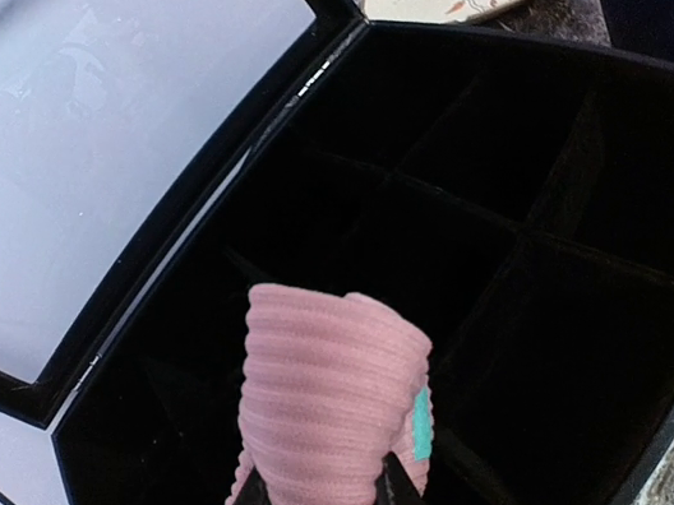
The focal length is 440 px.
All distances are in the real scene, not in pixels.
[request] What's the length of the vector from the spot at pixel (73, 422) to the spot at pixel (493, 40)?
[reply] about 33.4 cm
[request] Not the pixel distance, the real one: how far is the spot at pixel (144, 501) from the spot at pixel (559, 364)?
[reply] about 22.2 cm
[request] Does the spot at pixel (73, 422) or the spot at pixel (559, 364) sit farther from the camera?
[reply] the spot at pixel (73, 422)
